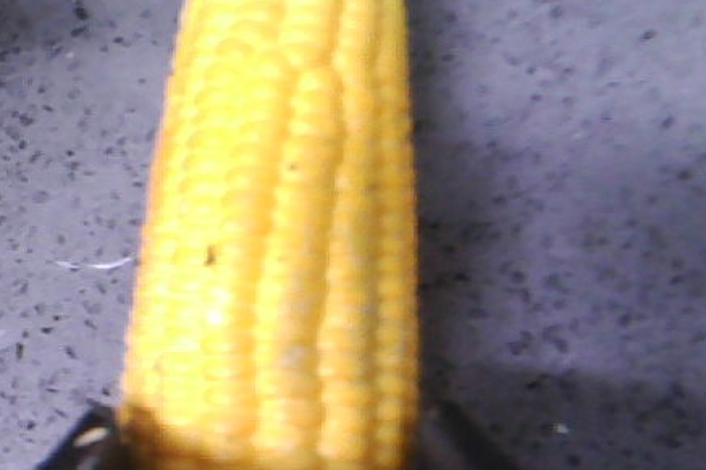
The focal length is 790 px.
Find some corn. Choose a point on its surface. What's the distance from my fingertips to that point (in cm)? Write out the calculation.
Where the fingertips would meet: at (276, 462), depth ≈ 11.7 cm
Corn: at (270, 381), depth ≈ 11.0 cm
Forward = object depth - fingertip depth = 11.0 - 11.7 = -0.7 cm
Right of the fingertips ≈ -0.1 cm
Down from the fingertips ≈ -1.3 cm
Straight-line distance = √(forward² + right² + down²) = √((-0.7)² + (-0.1)² + (-1.3)²) = 1.5 cm
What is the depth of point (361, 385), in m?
0.112
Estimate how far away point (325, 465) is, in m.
0.107
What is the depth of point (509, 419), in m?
0.152
